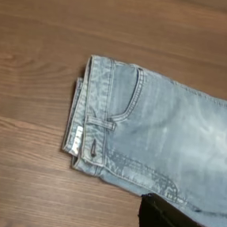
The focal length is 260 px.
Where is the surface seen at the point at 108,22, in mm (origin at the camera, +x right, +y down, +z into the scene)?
(-11, -195, 556)

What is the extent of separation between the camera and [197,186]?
0.470 m

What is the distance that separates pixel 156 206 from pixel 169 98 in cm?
42.3

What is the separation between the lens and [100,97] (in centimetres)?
45.0

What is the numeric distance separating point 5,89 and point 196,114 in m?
0.354

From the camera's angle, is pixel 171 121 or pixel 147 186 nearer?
pixel 147 186

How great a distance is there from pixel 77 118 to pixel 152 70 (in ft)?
0.688

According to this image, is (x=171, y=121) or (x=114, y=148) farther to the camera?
(x=171, y=121)

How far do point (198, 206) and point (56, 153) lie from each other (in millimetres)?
254

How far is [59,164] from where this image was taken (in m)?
0.420

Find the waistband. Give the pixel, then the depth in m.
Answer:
[85,118], 0.432 m

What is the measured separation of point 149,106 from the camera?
47.7cm

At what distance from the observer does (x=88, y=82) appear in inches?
17.80

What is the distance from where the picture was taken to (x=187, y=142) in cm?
48.3

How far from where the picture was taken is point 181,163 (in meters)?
0.469

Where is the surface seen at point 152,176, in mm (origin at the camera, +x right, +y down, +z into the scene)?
(62, 104, 443)

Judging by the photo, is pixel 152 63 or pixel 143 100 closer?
pixel 143 100

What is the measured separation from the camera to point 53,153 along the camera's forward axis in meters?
0.423
